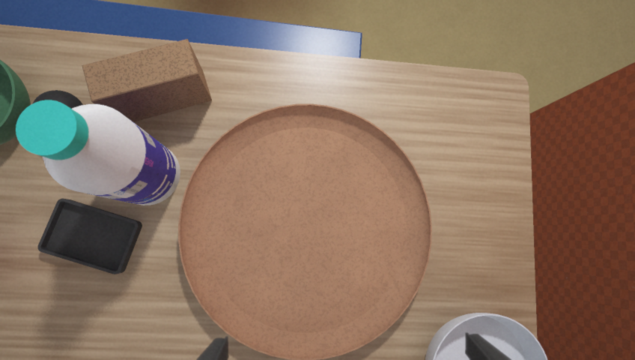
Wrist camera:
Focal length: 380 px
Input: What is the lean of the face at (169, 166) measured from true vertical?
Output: 0 degrees
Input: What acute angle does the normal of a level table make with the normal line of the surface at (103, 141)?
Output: 62 degrees
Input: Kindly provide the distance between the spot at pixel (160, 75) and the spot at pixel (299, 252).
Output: 7.5 in
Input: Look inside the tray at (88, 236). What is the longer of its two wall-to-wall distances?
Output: 2.7 in
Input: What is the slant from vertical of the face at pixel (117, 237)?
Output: 90 degrees
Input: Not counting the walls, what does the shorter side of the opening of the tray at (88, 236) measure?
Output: 1.7 in
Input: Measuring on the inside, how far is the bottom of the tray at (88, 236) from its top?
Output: 0.3 in
